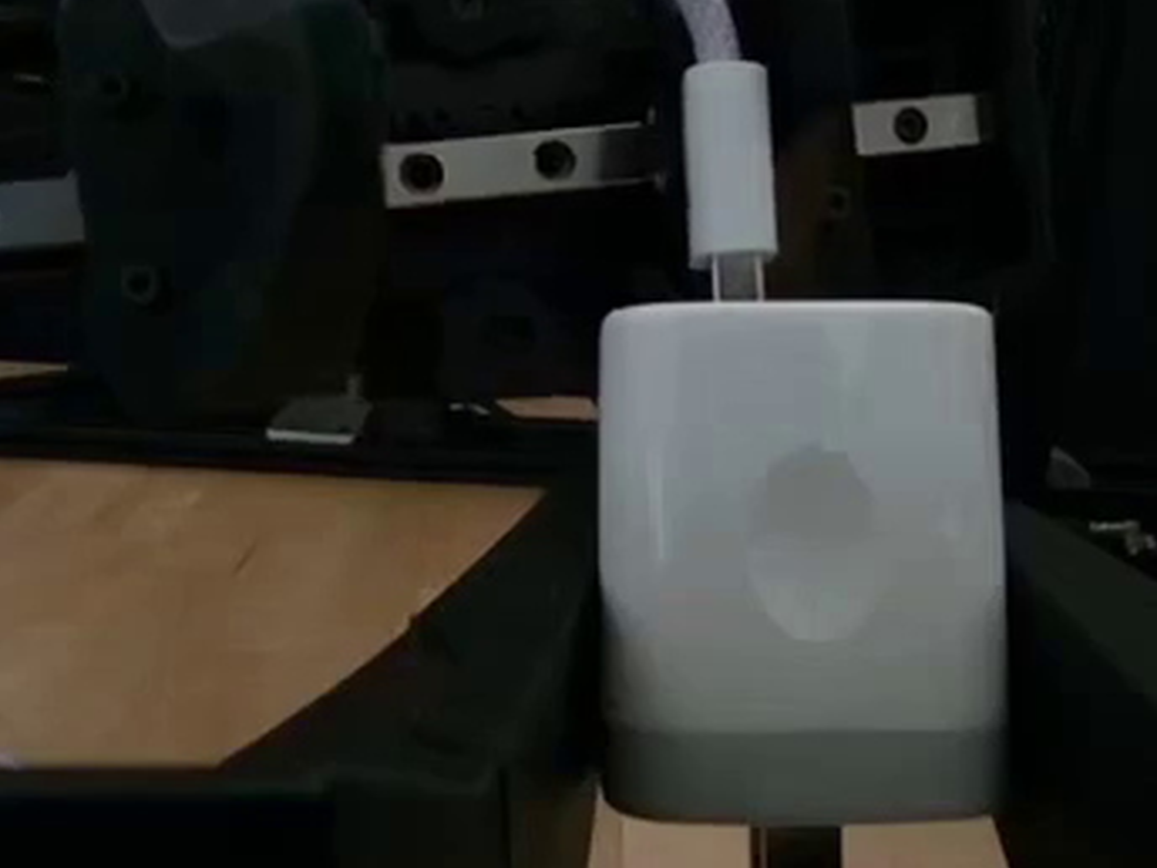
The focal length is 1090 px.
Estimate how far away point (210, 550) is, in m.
0.52
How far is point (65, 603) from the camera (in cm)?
46.2
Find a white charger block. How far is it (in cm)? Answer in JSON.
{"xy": [798, 415], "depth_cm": 8.3}
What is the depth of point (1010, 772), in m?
0.08
